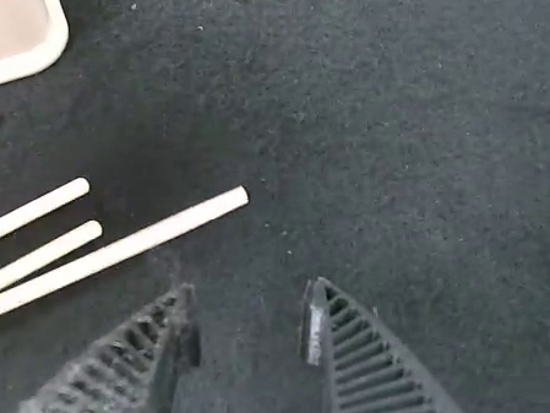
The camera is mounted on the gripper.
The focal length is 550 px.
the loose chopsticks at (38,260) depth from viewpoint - 18.0 cm
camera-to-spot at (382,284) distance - 17.9 cm
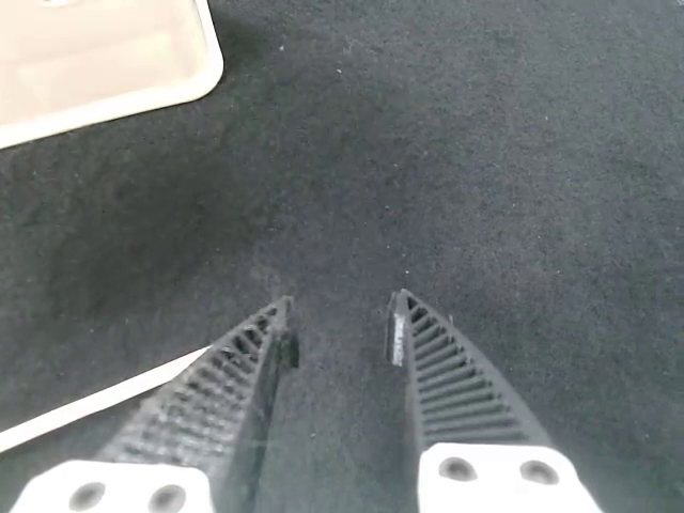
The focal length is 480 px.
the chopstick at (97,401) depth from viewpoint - 16.8 cm
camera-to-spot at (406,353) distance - 11.7 cm
